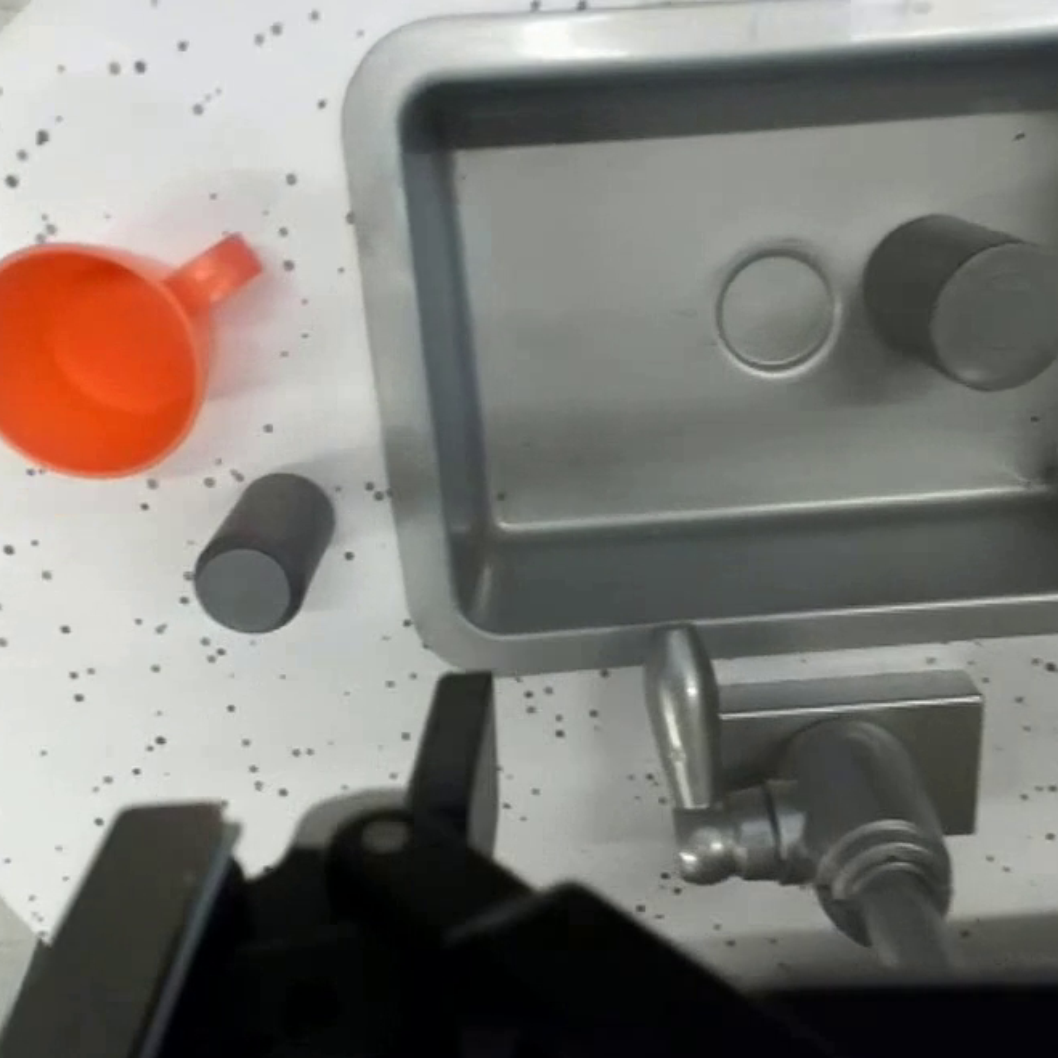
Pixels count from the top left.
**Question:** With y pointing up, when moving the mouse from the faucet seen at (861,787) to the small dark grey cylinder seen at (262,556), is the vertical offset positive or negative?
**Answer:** Positive.

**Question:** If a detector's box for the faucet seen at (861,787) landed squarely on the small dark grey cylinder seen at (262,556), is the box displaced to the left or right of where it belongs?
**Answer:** Left.

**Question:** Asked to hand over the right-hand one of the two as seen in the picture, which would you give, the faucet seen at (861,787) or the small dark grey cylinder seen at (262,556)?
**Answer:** The faucet.

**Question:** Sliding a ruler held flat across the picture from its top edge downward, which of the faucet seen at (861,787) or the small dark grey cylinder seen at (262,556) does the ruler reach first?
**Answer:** The small dark grey cylinder.

